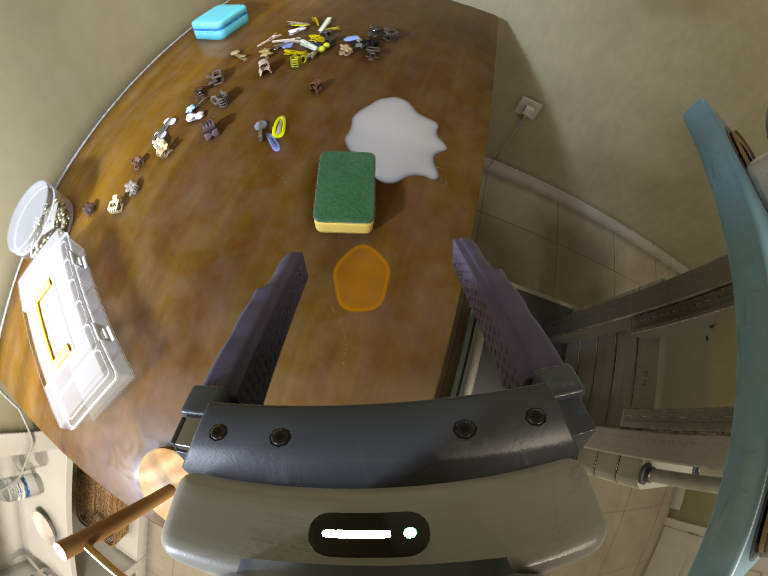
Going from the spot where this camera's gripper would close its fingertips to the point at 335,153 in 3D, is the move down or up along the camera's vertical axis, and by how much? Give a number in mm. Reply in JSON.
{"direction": "up", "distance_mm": 141}

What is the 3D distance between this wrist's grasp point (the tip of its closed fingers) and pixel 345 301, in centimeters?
16.3

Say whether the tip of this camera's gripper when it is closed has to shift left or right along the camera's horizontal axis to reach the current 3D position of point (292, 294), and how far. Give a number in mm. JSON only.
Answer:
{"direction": "left", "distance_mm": 40}

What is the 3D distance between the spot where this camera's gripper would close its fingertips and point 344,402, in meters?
0.187

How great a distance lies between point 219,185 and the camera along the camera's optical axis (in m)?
0.344

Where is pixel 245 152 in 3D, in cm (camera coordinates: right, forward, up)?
(-18.6, 36.1, 18.2)

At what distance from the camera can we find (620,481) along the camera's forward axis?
18.54 inches

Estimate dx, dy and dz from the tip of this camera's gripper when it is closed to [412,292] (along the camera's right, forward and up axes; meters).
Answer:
(0.034, 0.167, -0.021)

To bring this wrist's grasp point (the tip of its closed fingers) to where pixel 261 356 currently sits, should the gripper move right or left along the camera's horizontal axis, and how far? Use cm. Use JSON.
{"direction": "left", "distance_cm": 4.0}

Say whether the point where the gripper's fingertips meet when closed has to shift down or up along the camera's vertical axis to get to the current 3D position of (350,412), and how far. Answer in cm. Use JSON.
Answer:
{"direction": "down", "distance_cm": 4.2}

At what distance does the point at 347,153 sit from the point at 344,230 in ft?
0.307

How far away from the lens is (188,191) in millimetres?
338

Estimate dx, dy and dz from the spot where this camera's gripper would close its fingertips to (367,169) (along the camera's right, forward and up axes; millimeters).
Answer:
(-16, 167, 118)

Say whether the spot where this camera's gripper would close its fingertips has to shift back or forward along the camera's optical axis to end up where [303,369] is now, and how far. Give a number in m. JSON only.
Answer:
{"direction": "forward", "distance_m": 0.132}

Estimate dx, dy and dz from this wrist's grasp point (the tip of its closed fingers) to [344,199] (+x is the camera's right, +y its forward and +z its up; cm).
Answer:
(-3.9, 15.3, 7.8)

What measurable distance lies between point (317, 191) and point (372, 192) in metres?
0.060

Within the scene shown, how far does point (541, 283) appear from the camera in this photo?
120.0 cm

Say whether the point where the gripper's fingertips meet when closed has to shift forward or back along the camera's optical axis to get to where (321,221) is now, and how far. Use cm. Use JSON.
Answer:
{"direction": "forward", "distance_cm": 14.7}

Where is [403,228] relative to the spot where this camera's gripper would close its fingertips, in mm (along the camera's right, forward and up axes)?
(26, 187, 53)

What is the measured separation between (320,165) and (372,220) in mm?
92
